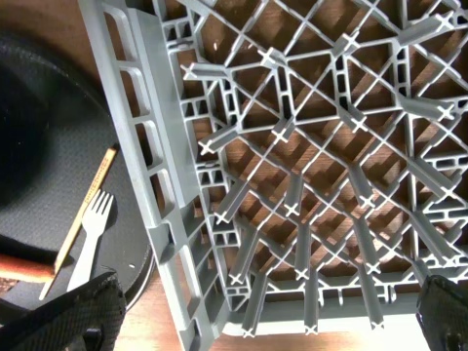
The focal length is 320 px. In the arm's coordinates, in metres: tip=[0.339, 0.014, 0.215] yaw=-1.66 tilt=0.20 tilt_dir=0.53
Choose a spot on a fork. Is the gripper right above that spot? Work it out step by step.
Fork: at (97, 210)
Where the gripper would land: (300, 150)
Error right in the image ≈ -0.223 m
Error up in the image ≈ -0.073 m
Image right, in the arm's axes = (cos(yaw), sin(yaw)) = (cos(-1.66), sin(-1.66)) = (-0.089, -0.996)
Image up, in the arm's axes = (-sin(yaw), cos(yaw)) = (0.996, -0.089)
Move = error right × image right + error up × image up = -0.223 × (-0.089, -0.996) + (-0.073) × (0.996, -0.089) = (-0.053, 0.229) m
New position = tip + move = (0.339, 0.014) + (-0.053, 0.229) = (0.286, 0.243) m
Length of the move = √((-0.053)² + 0.229²) = 0.235 m
Lined up (within 0.02 m)? 0.235 ≥ 0.02, so no
